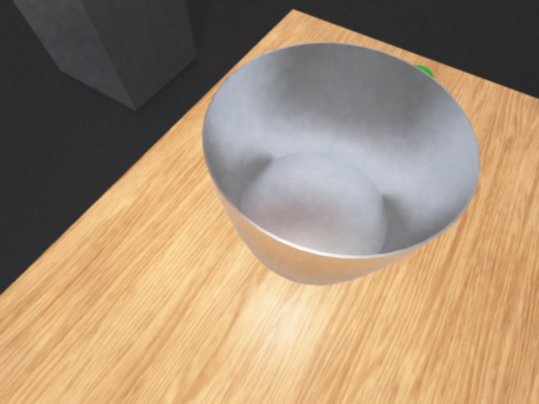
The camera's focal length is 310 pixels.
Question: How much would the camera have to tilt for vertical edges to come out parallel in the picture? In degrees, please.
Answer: 61 deg

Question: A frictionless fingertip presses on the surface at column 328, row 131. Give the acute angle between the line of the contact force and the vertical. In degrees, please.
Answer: 80 deg

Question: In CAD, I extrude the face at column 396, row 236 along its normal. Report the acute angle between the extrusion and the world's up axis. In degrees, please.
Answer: 80 deg

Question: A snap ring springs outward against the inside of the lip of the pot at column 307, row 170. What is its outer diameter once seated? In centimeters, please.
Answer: 20 cm

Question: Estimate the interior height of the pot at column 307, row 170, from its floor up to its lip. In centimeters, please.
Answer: 13 cm

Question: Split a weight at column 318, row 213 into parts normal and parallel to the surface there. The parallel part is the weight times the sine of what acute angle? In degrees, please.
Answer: 0 deg

